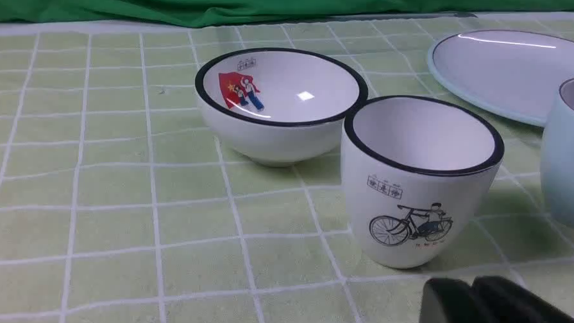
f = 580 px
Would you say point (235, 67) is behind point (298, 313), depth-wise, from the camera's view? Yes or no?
Yes.
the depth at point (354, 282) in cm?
30.6
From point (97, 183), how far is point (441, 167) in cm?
20.8
